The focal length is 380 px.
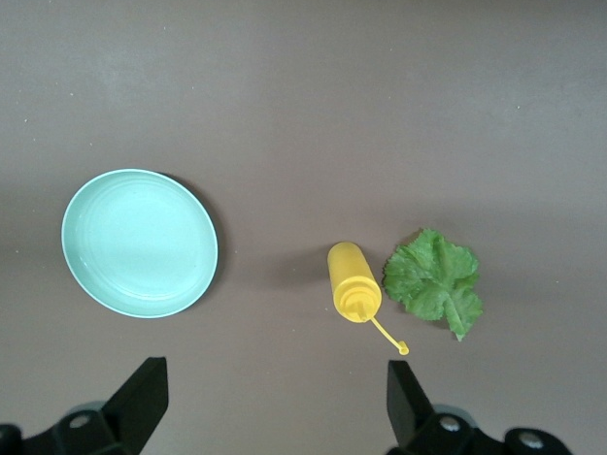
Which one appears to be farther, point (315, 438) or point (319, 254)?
point (315, 438)

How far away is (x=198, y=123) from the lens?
0.462 metres

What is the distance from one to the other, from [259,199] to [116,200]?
18.3cm

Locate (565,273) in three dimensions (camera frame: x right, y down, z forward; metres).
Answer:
(0.359, 0.062, 0.507)

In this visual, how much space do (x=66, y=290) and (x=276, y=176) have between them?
0.334 meters

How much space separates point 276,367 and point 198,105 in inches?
14.72

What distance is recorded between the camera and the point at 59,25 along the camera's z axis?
1.433 ft

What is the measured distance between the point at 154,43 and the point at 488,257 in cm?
50.0

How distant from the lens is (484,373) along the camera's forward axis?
0.546 metres

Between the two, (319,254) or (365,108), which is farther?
(319,254)

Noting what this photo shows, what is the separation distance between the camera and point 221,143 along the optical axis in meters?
0.468

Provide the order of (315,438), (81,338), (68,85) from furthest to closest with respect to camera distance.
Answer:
(315,438), (81,338), (68,85)

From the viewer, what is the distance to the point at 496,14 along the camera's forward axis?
430mm

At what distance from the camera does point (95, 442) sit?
0.316 feet

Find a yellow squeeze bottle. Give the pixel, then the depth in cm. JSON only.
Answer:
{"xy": [354, 281], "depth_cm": 36.8}

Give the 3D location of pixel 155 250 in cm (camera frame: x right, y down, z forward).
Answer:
(-19.5, 3.1, 49.7)

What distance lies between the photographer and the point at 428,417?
4.34 inches

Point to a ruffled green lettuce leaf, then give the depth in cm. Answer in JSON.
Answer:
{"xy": [433, 281], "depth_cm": 50.0}

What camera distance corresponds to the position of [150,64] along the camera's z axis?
44.6cm
